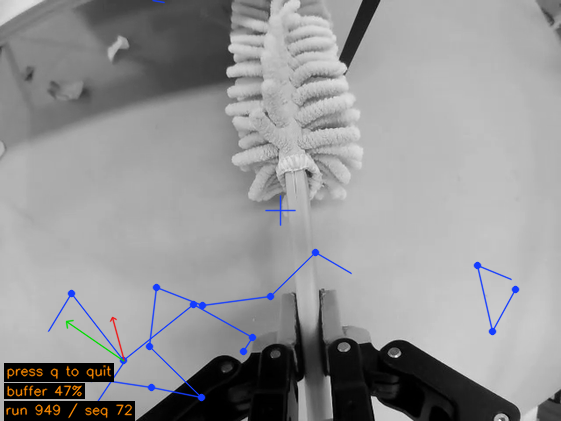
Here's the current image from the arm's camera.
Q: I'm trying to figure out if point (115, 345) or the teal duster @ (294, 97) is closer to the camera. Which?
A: The teal duster @ (294, 97)
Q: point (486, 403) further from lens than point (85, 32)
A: No
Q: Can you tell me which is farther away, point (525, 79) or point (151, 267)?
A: Point (525, 79)
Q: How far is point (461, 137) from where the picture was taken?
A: Approximately 27.3 cm
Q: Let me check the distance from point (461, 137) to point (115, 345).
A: Approximately 37.3 cm
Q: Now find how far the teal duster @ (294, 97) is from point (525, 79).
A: Approximately 35.7 cm
